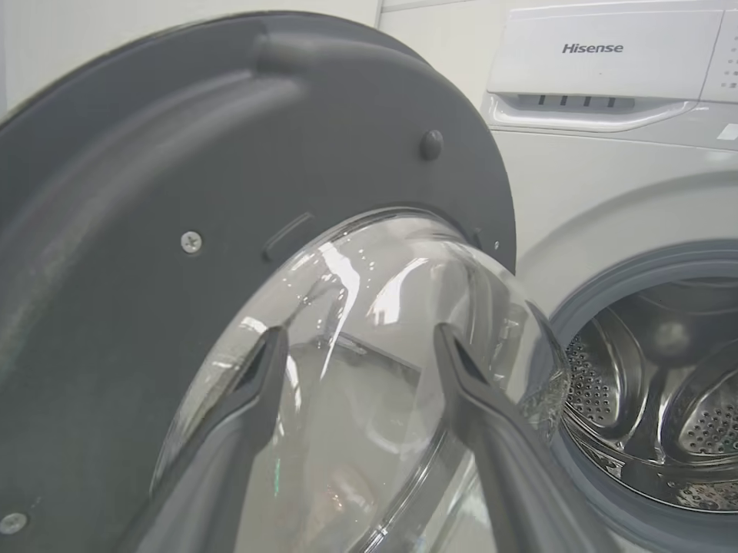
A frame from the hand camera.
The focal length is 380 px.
1. Depth difference? pixel (x=516, y=94) vs. pixel (x=277, y=193).
[A] 289 millimeters [B] 157 millimeters [C] 85 millimeters
A
2. What is the depth value of pixel (x=601, y=230)?
[A] 686 millimeters [B] 373 millimeters [C] 203 millimeters
B
3. How far off is pixel (x=551, y=67) from whoever took this picture?
[A] 1751 millimeters [B] 372 millimeters [C] 807 millimeters
B
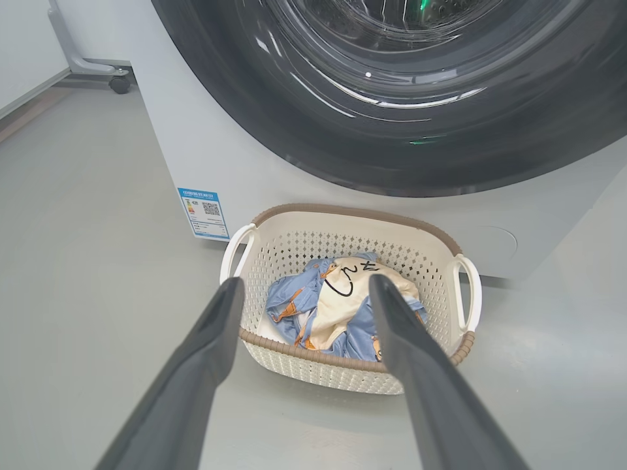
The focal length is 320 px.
4. Depth difference? the basket at (x=287, y=251) vs. the white washing machine at (x=190, y=144).
[A] 76 millimeters [B] 140 millimeters
A
5. What is the depth value of the black-ringed door at (x=437, y=151)?
[A] 342 millimeters [B] 737 millimeters
A
6. How far off is pixel (x=195, y=245) from whoever took this picture?
[A] 286 millimeters [B] 596 millimeters
B
